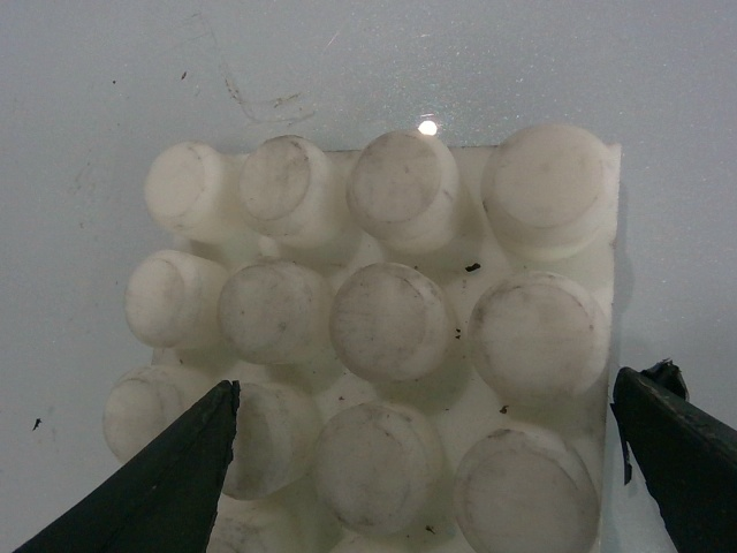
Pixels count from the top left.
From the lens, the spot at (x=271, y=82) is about 15.6 cm away.
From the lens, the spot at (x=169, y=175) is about 12.6 cm away.
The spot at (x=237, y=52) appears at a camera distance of 16.2 cm.
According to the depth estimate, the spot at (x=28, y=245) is 19.7 cm from the camera.
